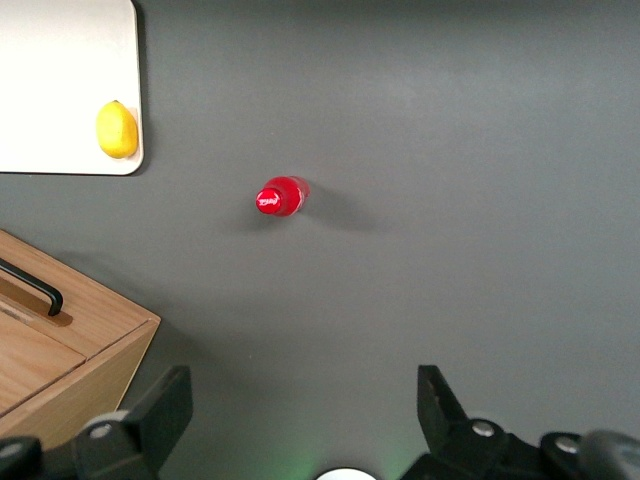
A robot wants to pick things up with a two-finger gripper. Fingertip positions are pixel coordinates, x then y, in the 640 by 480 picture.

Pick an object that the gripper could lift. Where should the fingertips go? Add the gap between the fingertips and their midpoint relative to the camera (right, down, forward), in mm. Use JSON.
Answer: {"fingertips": [[270, 176], [289, 220]], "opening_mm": 56, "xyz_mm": [-52, -49, 452]}

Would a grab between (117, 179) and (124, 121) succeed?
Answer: No

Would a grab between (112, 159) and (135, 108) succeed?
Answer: Yes

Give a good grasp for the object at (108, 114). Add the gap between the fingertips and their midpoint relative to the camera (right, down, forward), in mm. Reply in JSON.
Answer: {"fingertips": [[118, 160], [126, 101]], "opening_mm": 90, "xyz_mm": [-309, -166, 584]}

